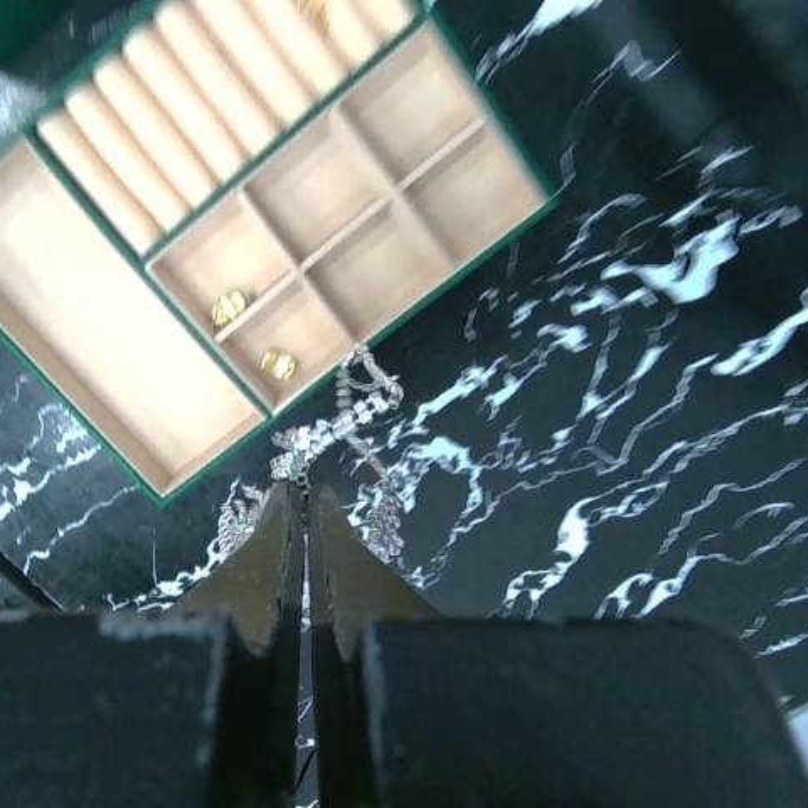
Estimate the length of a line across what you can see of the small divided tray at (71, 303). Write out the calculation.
True span ≈ 21.3 cm
Edge pixels: (29, 358), (441, 37)
Apparent span = √((441 − 29)² + (358 − 37)²) = 522 px
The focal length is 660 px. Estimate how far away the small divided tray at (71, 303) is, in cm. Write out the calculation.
Depth = focal length × true span / apparent span = 660 × 21.3 / 522 = 26.9 cm
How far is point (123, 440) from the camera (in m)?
0.30
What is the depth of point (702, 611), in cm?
35.2
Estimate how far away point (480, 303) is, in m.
0.30
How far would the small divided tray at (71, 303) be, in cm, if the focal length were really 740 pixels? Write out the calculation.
Depth = focal length × true span / apparent span = 740 × 21.3 / 522 = 30.2 cm
